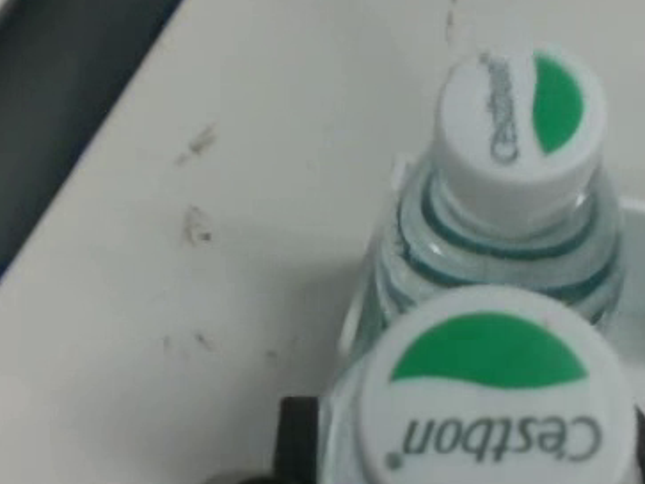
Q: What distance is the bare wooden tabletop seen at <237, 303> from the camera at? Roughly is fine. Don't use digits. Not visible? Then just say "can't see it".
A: can't see it
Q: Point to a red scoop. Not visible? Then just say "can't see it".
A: can't see it
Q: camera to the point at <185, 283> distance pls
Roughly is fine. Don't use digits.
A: Sixteen inches
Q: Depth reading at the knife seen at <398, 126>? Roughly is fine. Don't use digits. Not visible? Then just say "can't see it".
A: can't see it
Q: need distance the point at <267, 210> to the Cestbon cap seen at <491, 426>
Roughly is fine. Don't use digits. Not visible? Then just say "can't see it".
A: Ten inches
